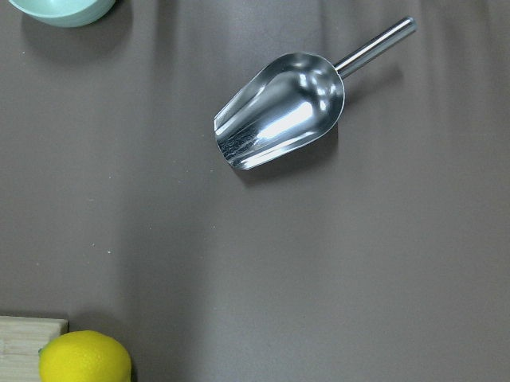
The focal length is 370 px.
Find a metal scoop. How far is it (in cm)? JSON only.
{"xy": [291, 103], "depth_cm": 39.3}
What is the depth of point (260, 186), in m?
0.41
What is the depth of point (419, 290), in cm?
39.3
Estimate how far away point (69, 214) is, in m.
0.41
